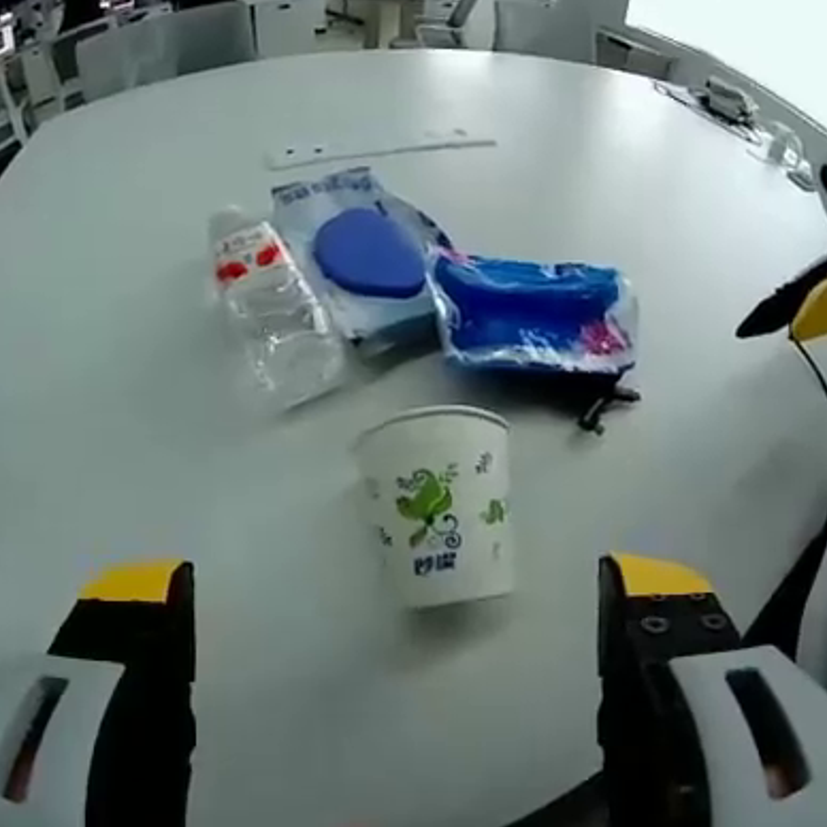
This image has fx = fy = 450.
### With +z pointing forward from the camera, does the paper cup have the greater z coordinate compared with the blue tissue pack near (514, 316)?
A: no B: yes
A

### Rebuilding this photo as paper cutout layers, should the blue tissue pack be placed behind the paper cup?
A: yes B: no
A

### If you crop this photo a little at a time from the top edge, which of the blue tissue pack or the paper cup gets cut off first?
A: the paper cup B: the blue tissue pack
B

